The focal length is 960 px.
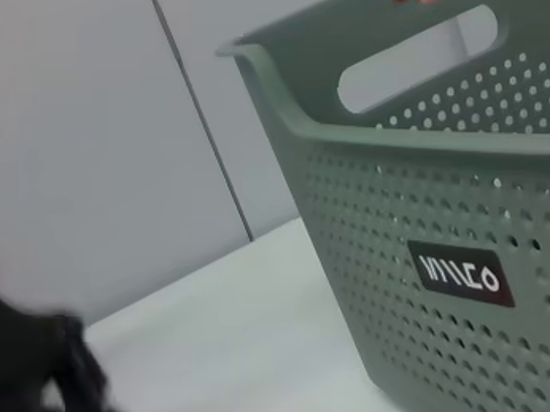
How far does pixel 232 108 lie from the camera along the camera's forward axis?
810 mm

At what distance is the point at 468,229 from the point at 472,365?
6.9 cm

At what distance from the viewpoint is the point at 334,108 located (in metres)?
0.509

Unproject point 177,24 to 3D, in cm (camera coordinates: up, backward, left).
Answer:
(14.6, -78.1, 7.9)

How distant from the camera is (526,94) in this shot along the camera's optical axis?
0.553 metres

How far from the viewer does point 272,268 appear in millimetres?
743

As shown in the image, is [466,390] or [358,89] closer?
[466,390]

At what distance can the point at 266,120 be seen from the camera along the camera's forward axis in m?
0.442

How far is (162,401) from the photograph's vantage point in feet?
1.951

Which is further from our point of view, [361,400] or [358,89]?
[358,89]

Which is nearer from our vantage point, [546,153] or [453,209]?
[546,153]

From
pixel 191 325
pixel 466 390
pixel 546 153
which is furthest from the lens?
pixel 191 325

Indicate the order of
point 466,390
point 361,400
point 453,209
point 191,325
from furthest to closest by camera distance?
point 191,325, point 361,400, point 466,390, point 453,209

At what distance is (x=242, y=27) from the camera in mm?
800

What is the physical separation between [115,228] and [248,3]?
21.5cm

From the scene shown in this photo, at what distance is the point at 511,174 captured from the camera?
0.293 metres

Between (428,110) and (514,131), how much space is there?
0.057 metres

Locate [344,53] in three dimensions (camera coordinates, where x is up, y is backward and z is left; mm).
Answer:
(81, -510, -37)

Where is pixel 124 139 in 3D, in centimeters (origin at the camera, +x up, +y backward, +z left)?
(5.4, -78.1, 12.1)

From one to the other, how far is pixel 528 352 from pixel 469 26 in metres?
0.570

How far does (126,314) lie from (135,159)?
125 mm

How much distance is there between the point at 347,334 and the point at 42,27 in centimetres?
34.7

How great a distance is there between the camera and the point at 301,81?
49.6 cm
